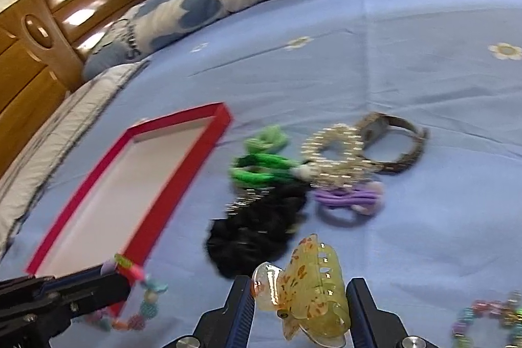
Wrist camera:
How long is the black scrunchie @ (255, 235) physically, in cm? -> 7.5 cm
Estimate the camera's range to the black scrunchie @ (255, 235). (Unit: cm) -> 21.6 cm
